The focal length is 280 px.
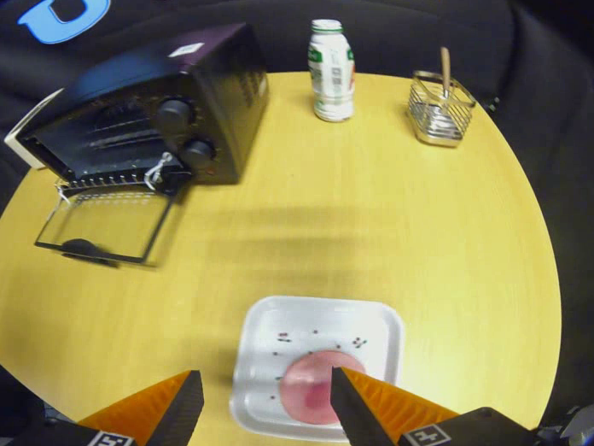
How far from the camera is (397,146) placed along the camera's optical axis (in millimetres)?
387

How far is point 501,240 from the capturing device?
286mm

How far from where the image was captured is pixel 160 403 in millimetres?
85

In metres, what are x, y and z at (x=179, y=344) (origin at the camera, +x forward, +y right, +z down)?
(0.258, -0.127, 0.150)

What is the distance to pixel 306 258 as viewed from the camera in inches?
11.93

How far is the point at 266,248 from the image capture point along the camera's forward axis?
0.316 metres

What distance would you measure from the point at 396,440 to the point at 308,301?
0.678 ft

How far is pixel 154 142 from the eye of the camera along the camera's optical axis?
40.2 centimetres

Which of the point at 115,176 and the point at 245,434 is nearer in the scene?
the point at 245,434

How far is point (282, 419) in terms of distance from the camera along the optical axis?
20.2cm

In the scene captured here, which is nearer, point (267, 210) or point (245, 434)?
point (245, 434)

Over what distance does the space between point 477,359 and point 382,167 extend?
0.966 feet

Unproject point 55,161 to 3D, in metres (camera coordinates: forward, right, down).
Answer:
(0.337, -0.403, -0.143)

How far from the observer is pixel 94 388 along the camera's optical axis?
0.738 feet

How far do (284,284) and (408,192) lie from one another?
203mm

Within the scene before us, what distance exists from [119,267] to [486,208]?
0.507 m
